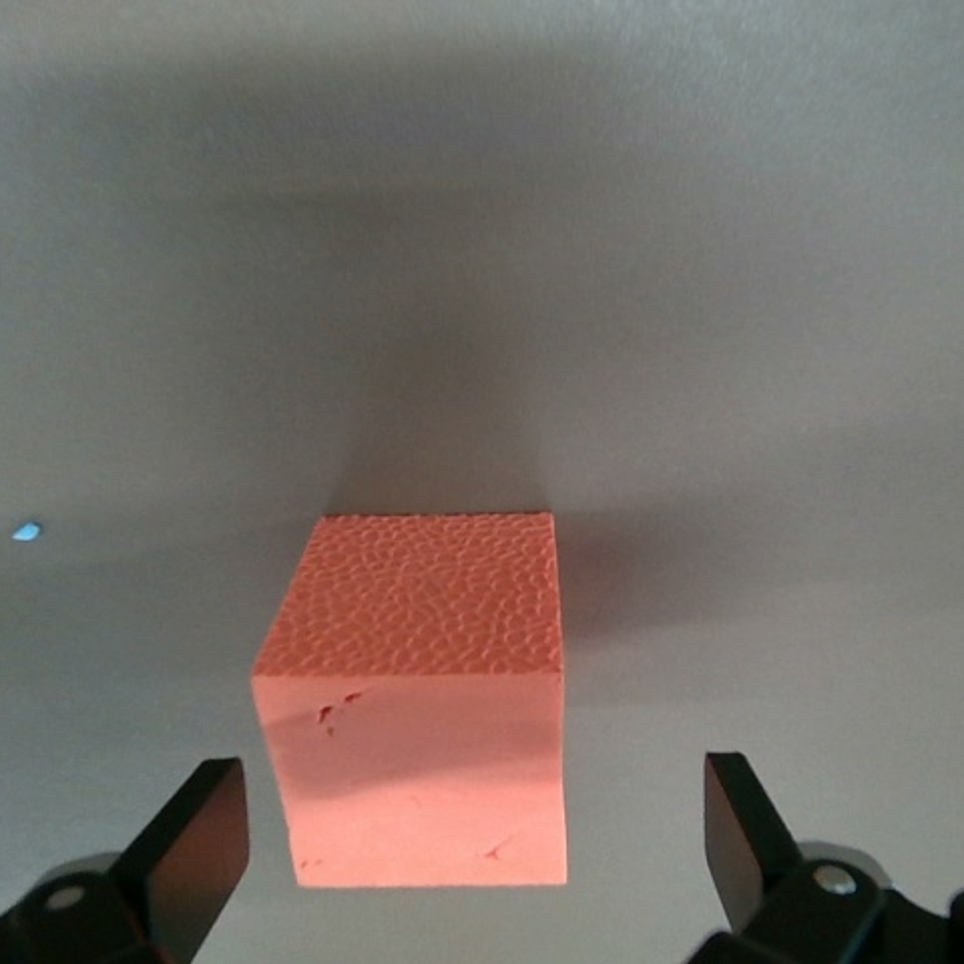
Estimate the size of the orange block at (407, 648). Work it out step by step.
True size ~ 8.6 cm
Edge pixels: (406, 518), (411, 885)
Size in the image = sqrt((411 - 406)**2 + (885 - 518)**2) = 367 px
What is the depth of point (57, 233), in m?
0.167
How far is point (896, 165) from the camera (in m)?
0.161
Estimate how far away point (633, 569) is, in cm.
21.0
